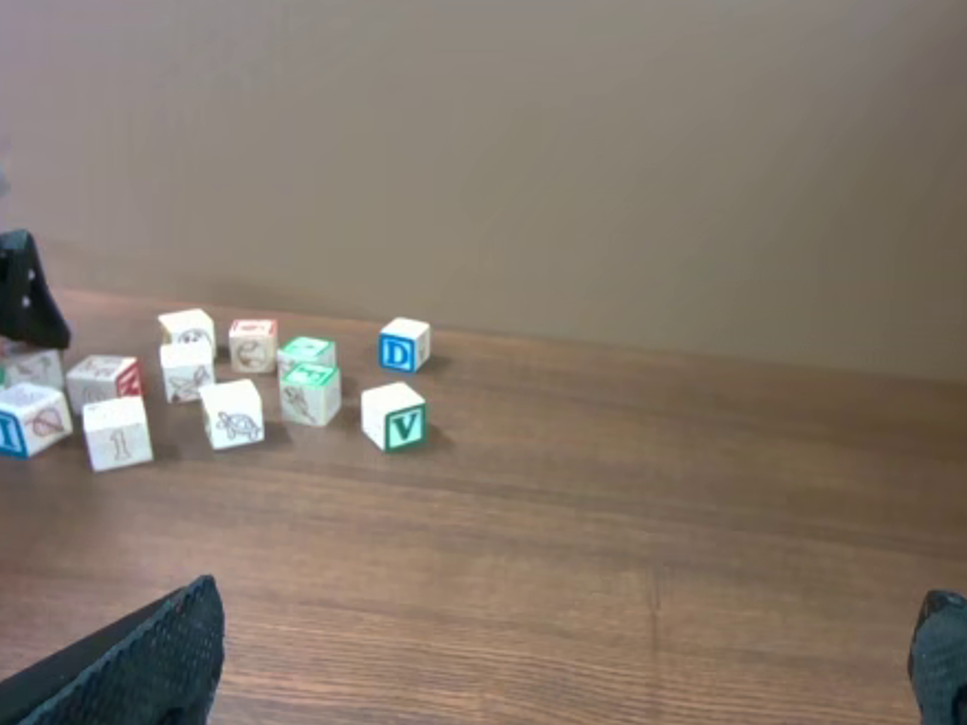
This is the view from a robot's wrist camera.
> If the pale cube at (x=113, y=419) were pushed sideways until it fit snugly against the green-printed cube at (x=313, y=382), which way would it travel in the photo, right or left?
Right.
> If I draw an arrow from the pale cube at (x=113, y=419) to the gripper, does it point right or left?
Right.
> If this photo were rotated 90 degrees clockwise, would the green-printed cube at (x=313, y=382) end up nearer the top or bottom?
Top.
